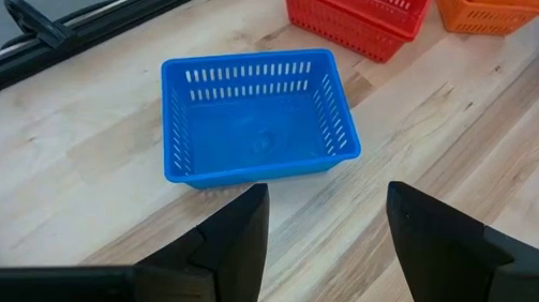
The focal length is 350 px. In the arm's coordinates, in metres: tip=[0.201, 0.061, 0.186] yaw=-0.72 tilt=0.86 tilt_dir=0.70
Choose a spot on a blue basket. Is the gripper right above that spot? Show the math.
Blue basket: at (260, 125)
Where the gripper would land: (268, 278)
Error right in the picture ≈ -0.013 m
Error up in the picture ≈ 0.143 m
Picture right, in the arm's axes = (cos(yaw), sin(yaw)) = (cos(-0.72), sin(-0.72)) = (0.752, -0.659)
Picture up, in the arm's axes = (-sin(yaw), cos(yaw)) = (0.659, 0.752)
Move = error right * picture right + error up * picture up = -0.013 * (0.752, -0.659) + 0.143 * (0.659, 0.752) = (0.084, 0.116) m
New position = tip + move = (0.201, 0.061) + (0.084, 0.116) = (0.285, 0.177) m
Distance to move = sqrt(0.084^2 + 0.116^2) = 0.143 m
Lined up (within 0.02 m)? 0.143 >= 0.02, so no
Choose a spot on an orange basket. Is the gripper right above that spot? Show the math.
Orange basket: at (469, 17)
Where the gripper would land: (268, 278)
Error right in the picture ≈ 0.234 m
Error up in the picture ≈ 0.297 m
Picture right, in the arm's axes = (cos(yaw), sin(yaw)) = (cos(-0.72), sin(-0.72)) = (0.752, -0.659)
Picture up, in the arm's axes = (-sin(yaw), cos(yaw)) = (0.659, 0.752)
Move = error right * picture right + error up * picture up = 0.234 * (0.752, -0.659) + 0.297 * (0.659, 0.752) = (0.372, 0.069) m
New position = tip + move = (0.201, 0.061) + (0.372, 0.069) = (0.573, 0.130) m
Distance to move = sqrt(0.372^2 + 0.069^2) = 0.378 m
Lined up (within 0.02 m)? 0.378 >= 0.02, so no
